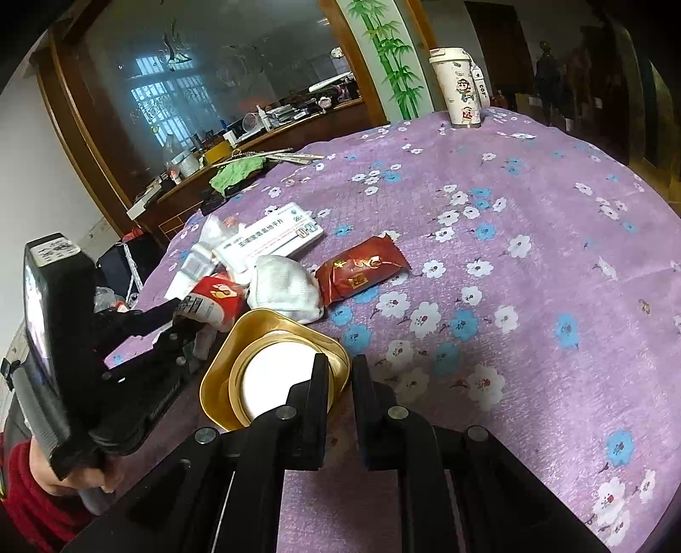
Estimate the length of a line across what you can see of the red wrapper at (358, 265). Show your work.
Physical span ≈ 3.4 cm
Endpoints: (350, 248), (368, 288)
Span in pixels = √((368 - 350)² + (288 - 248)²) = 44 px
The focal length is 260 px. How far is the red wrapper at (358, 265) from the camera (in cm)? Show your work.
Depth = focal length × physical span / span in pixels = 260 × 3.4 / 44 = 20.1 cm
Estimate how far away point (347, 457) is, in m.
0.124
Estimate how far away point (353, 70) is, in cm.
58.9
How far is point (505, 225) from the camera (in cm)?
19.6
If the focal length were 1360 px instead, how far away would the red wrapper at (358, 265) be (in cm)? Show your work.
Depth = focal length × physical span / span in pixels = 1360 × 3.4 / 44 = 105.1 cm
